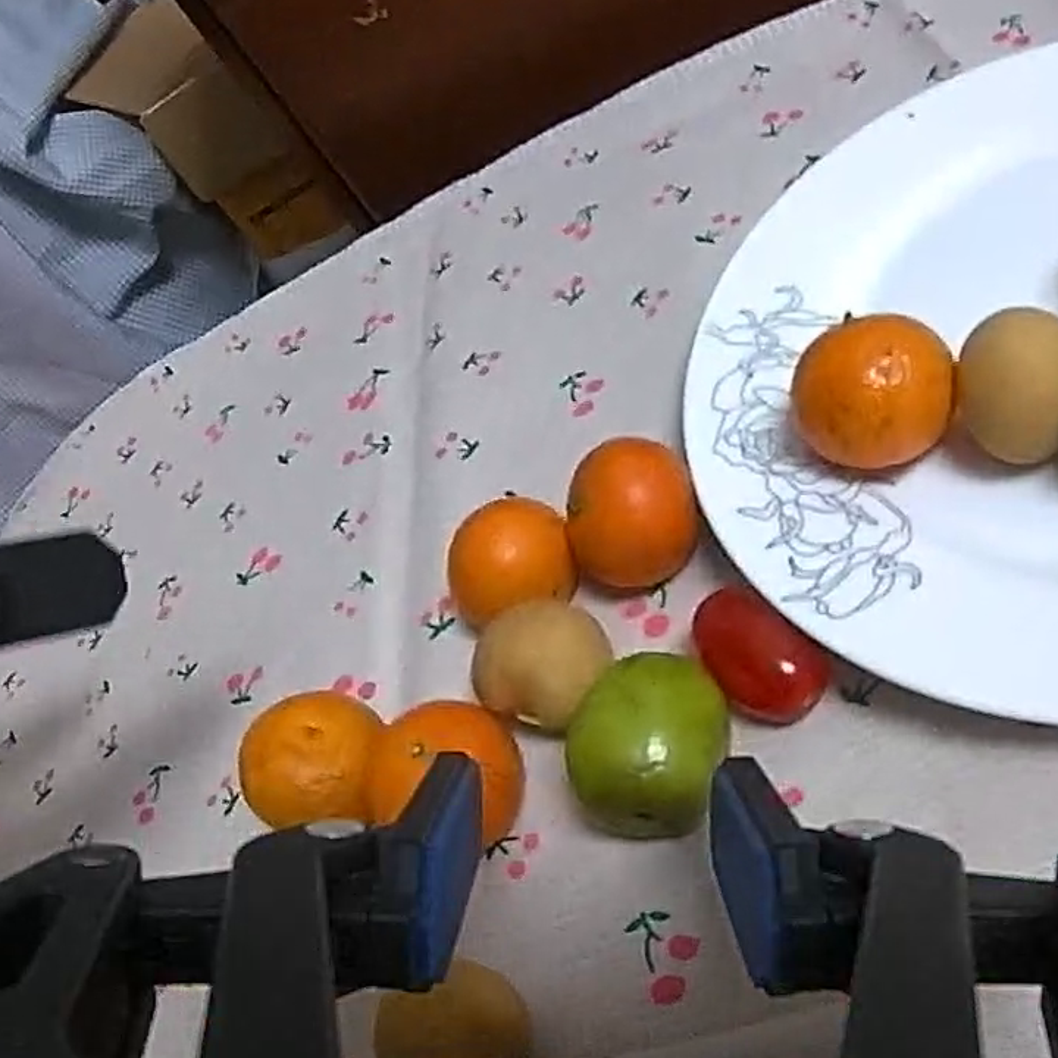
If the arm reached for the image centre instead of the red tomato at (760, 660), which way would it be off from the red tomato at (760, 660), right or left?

left

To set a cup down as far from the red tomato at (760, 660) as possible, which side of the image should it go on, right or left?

left

